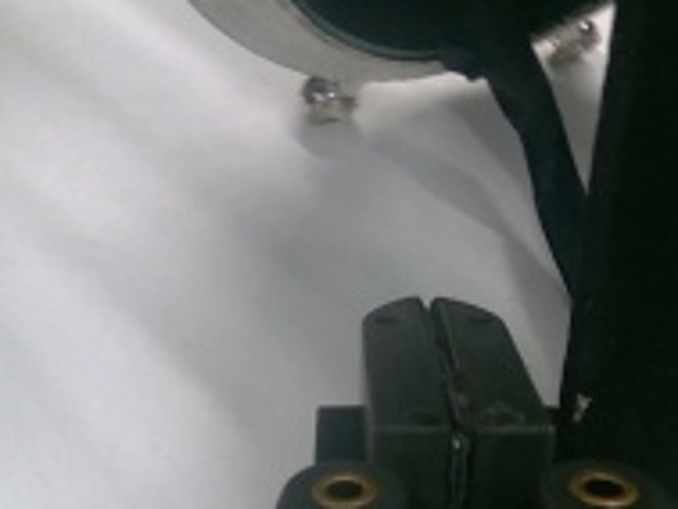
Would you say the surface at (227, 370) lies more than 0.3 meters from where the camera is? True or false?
False

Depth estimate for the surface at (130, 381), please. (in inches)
Estimated at 5.2 inches.

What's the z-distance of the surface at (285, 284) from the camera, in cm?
14.4 centimeters, roughly.

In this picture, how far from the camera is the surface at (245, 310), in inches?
It's roughly 5.6 inches from the lens.

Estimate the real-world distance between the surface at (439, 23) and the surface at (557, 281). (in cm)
Roughly 5.2 centimeters.

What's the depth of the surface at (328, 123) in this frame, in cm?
About 17.0 centimeters.

